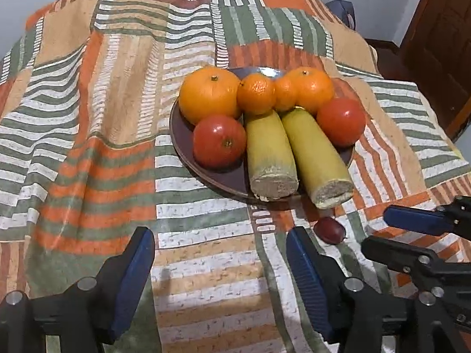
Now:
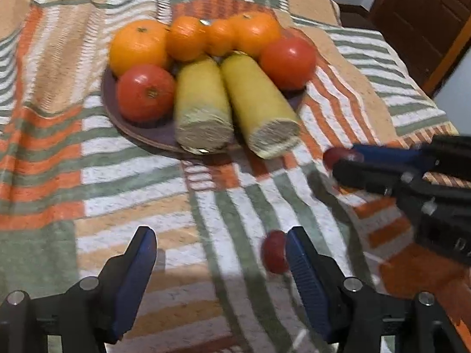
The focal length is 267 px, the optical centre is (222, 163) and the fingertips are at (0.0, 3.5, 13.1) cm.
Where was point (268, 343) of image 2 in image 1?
out of view
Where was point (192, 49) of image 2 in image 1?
[263, 105]
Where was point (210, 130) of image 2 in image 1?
[282, 184]
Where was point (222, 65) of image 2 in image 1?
[285, 119]
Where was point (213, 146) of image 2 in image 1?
[280, 196]
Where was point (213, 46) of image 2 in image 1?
[279, 102]
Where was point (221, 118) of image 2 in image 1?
[291, 174]
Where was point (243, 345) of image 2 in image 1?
out of view
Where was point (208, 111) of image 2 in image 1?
[280, 167]
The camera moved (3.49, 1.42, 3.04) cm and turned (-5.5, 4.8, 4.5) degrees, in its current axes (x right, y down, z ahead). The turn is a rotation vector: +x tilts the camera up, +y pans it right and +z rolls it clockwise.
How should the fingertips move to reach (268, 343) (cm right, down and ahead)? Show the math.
Match in image 1: out of view, so can't triangulate
Depth by eye ≈ 12.4 cm
Right of the camera ≈ 2.6 cm
Down from the camera ≈ 10.2 cm
From the fingertips = (right, down, depth) - fingertips = (2.6, 10.2, 12.4) - (0.0, 3.5, 13.1) = (2.6, 6.7, -0.7) cm
Between the fingers? no
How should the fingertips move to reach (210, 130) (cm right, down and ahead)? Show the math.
Match in image 1: (282, 184)
Lens distortion: small
With the camera's turn undone = (282, 184) rotated by (5.5, -4.8, -4.5) degrees = (259, 154)
Parallax in x = 259 - 210 = 49 px
Pixels from centre = 259 - 222 = 37 px
Depth = (focal length · move right - pixels from centre · move ahead) / parallax = (267 · 3.49 - 37 · 3.04) / 49 = (931.83 - 112.48) / 49 = 819.35 / 49 = 16.7 cm
Right of the camera = (x - centre x) · depth / focal length = (210 - 222) · 16.7 / 267 = -0.8 cm
Down from the camera = (y - centre y) · depth / focal length = (130 - 163) · 16.7 / 267 = -2.1 cm
From the fingertips = (right, down, depth) - fingertips = (-0.8, -2.1, 16.7) - (0.0, 3.5, 13.1) = (-0.8, -5.6, 3.6) cm
Between the fingers? no
